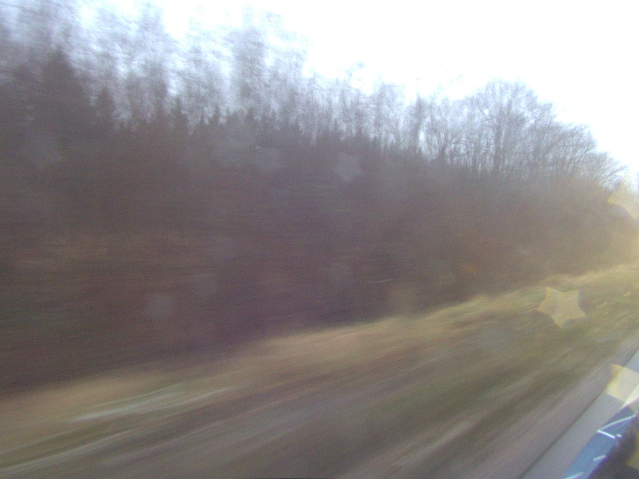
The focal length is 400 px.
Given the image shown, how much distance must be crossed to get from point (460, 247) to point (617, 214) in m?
27.3

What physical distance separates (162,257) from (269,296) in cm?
296

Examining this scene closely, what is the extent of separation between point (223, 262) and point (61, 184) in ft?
12.5

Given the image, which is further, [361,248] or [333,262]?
[361,248]

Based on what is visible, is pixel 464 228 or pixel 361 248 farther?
pixel 464 228

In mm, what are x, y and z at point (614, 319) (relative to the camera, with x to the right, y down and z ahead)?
(5692, 1479, 8110)

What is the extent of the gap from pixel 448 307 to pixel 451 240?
2933 mm

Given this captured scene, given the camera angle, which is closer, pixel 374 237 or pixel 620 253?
pixel 374 237

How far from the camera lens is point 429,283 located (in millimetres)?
12383

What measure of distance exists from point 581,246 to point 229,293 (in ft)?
82.9

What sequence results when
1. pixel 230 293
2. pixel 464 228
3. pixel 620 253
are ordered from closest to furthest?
pixel 230 293
pixel 464 228
pixel 620 253

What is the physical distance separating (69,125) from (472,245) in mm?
11721

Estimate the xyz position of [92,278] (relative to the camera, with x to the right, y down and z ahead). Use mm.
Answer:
(-3228, 539, 5420)

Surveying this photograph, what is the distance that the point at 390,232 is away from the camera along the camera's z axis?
11609 millimetres

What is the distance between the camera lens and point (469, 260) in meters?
13.4

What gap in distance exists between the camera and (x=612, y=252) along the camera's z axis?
3093 centimetres

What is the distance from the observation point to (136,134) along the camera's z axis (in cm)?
689

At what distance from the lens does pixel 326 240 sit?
30.2 feet

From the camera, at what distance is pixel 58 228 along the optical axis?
303 inches

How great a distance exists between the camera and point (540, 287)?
15.4 metres

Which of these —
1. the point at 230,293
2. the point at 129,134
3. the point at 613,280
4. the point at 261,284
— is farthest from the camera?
the point at 613,280

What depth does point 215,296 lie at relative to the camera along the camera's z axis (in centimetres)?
759

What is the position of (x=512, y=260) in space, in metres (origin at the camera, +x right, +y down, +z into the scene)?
(7.40, 0.79, 15.88)
